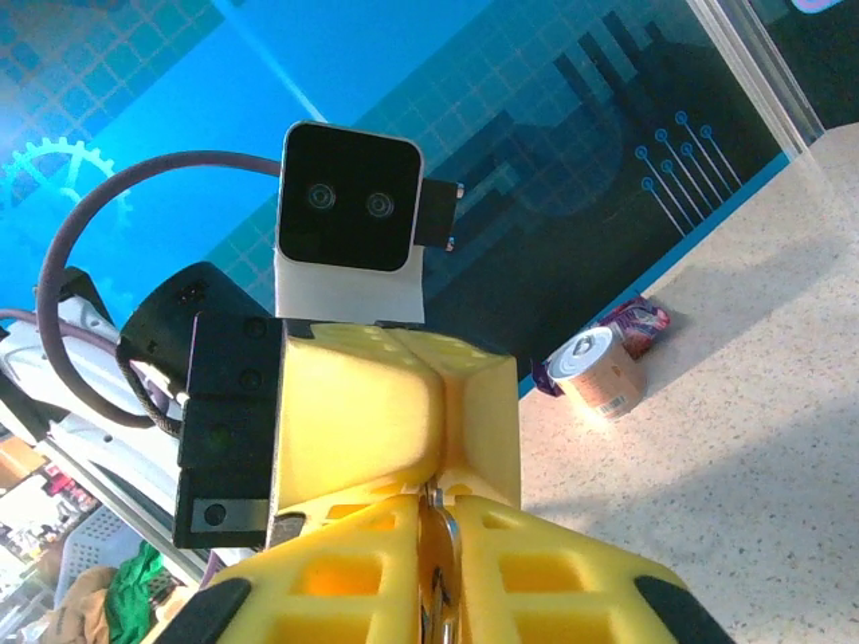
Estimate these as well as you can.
**Can you tell how far the thin metal key near column 438, row 553 is from the camera? Roughly is fine.**
approx. 8 cm

